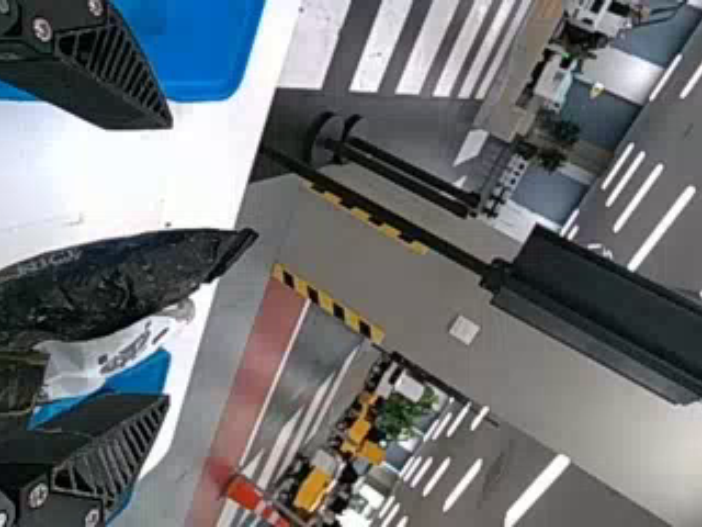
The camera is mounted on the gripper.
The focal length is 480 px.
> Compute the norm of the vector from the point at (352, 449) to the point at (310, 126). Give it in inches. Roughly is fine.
311in.
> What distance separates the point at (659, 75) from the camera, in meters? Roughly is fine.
9.93m.
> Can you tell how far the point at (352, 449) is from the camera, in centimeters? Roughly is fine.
904cm.
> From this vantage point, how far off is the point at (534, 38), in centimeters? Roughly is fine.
592cm.
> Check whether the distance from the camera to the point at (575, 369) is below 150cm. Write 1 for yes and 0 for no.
0
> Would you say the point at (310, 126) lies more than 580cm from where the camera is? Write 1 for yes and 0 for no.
0
